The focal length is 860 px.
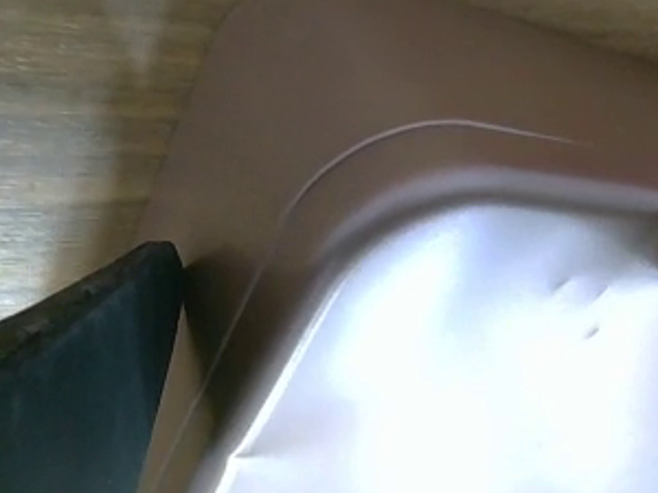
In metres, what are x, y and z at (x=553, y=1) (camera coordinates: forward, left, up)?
(0.174, -0.048, 0.053)

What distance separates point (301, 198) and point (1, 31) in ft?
0.20

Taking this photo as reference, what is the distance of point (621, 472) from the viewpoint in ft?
0.64

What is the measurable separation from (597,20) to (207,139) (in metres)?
0.09

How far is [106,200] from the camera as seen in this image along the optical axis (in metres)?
0.18

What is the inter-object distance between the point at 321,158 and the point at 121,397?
1.72 inches

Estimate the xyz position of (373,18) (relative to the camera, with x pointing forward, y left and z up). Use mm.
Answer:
(145, -8, 40)

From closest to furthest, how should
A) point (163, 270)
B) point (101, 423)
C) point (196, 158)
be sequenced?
point (101, 423) → point (163, 270) → point (196, 158)

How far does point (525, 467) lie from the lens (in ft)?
0.58

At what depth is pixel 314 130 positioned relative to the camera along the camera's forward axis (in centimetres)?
13.2

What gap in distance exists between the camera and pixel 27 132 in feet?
0.53

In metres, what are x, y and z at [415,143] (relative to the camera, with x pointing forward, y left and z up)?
(0.122, -0.013, 0.015)

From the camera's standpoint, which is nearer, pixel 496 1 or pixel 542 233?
pixel 542 233

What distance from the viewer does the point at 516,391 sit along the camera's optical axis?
0.511 feet

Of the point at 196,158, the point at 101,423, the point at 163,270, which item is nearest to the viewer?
the point at 101,423

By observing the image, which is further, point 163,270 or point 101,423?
point 163,270

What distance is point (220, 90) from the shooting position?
156 mm

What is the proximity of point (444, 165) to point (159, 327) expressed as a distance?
53 mm

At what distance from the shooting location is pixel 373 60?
5.37 inches

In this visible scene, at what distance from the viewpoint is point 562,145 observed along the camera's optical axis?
5.33 inches

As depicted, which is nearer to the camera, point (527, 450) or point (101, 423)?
point (101, 423)

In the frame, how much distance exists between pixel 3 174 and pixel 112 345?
5.9 cm
